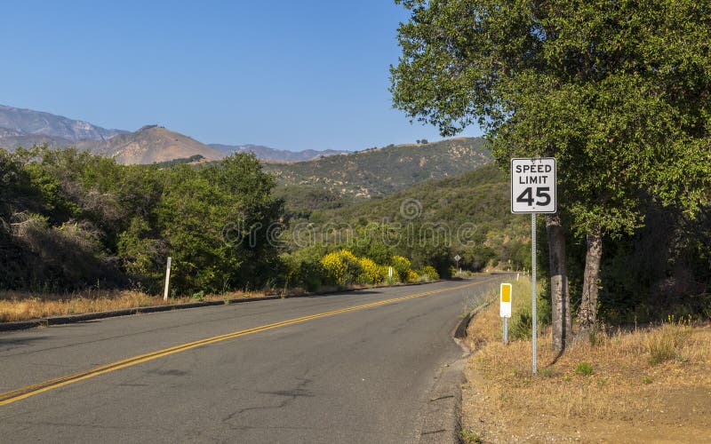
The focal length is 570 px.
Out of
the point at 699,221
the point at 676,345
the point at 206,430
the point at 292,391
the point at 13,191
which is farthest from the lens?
the point at 13,191

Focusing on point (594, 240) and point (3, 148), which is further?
point (3, 148)

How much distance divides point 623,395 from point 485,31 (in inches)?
260

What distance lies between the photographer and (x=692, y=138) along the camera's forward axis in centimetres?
898

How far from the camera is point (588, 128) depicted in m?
8.50

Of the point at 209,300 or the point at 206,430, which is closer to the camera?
the point at 206,430

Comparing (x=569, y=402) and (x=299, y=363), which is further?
(x=299, y=363)

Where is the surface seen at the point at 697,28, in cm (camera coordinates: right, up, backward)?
(506, 286, -848)

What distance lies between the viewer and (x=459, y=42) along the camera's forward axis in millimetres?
10625

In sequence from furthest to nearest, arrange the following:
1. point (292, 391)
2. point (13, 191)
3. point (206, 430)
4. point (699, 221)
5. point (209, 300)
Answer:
point (209, 300) > point (13, 191) > point (699, 221) > point (292, 391) > point (206, 430)

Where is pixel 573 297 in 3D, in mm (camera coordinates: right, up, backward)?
(5914, -2060, -15523)

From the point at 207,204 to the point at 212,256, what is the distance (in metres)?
2.30

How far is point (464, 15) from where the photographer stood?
1054 centimetres

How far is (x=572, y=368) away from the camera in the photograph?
8.85 m

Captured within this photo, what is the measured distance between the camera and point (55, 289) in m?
17.8

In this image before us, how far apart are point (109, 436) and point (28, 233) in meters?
13.7

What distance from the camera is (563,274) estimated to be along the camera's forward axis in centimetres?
1019

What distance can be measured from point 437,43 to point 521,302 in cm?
1163

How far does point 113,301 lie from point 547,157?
44.9 feet

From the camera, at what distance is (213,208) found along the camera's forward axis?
81.4 feet

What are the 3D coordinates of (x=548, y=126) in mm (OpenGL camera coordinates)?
(2890, 1428, -8562)

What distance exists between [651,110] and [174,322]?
12098 millimetres

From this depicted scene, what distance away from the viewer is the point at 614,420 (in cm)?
616
